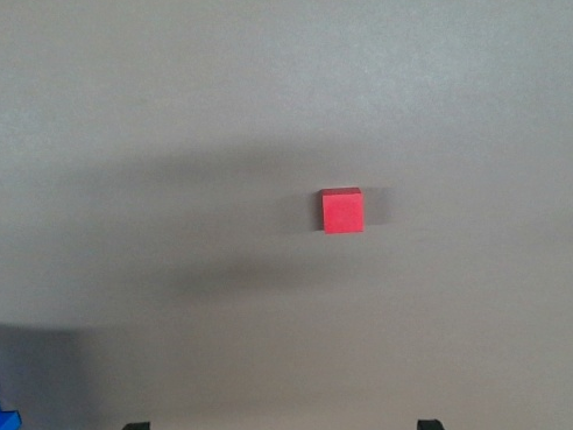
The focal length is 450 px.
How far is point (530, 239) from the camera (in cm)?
44.3
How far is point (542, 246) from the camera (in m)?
0.445
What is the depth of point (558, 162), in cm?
41.9
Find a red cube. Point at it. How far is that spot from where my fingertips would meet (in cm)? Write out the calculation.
Where the fingertips would meet: at (285, 429), depth ≈ 16.4 cm
Red cube: at (344, 202), depth ≈ 40.1 cm
Ahead = object depth − fingertip depth = 40.1 − 16.4 = 23.7 cm
Right of the fingertips ≈ 3.7 cm
Down from the fingertips ≈ -11.6 cm
Distance = √(ahead² + right² + down²) = √(23.7² + 3.7² + (-11.6)²) = 26.6 cm
